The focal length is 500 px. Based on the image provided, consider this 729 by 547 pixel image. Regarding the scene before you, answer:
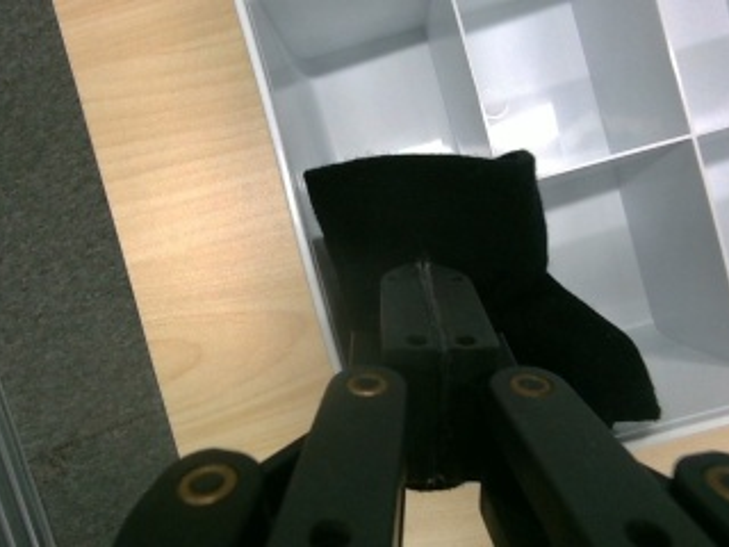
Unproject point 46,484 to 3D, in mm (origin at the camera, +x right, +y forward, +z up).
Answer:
(-627, 980, -416)

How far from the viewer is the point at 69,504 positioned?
0.98 m

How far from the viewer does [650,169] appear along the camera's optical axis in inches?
6.99

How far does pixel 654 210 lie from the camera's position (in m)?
0.18

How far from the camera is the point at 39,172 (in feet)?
3.10

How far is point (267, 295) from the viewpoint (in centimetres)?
21.9

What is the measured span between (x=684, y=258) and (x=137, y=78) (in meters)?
0.23

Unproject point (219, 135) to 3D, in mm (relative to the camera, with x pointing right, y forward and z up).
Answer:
(-63, 217, 60)

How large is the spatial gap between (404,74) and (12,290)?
3.393ft

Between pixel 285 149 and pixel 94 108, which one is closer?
pixel 285 149

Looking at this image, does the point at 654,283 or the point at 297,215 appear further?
the point at 654,283

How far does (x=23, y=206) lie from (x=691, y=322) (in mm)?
1102

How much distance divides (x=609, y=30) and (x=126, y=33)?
0.656 ft

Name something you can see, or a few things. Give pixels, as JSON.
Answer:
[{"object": "black cloth", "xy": [461, 233]}]

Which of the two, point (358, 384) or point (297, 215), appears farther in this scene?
point (297, 215)

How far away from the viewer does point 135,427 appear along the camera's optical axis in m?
0.96

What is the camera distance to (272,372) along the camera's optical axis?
0.723ft

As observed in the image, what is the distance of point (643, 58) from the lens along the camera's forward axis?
16.7 cm
